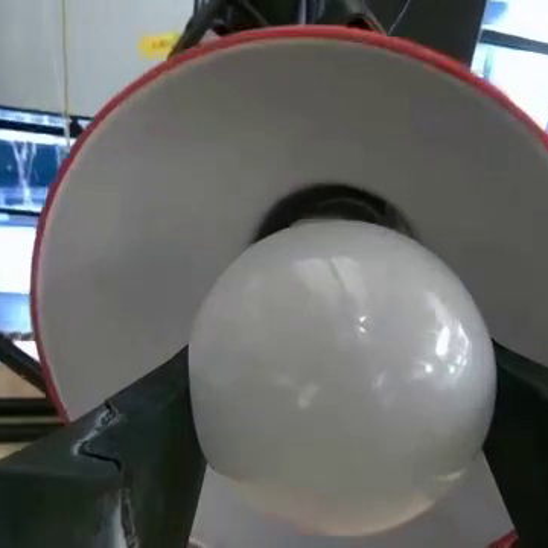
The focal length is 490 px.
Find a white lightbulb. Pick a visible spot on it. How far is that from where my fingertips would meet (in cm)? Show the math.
Where the fingertips would meet: pixel (345, 359), depth: about 10.9 cm
White lightbulb: pixel (335, 373), depth: about 7.8 cm
Forward = object depth - fingertip depth = 7.8 - 10.9 = -3.1 cm
Right of the fingertips: about -0.5 cm
Down from the fingertips: about -0.3 cm
Total distance = sqrt(forward^2 + right^2 + down^2) = sqrt((-3.1)^2 + (-0.5)^2 + (-0.3)^2) = 3.2 cm
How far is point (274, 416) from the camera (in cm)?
7.8
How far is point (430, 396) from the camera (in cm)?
7.8
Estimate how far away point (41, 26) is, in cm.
250.7
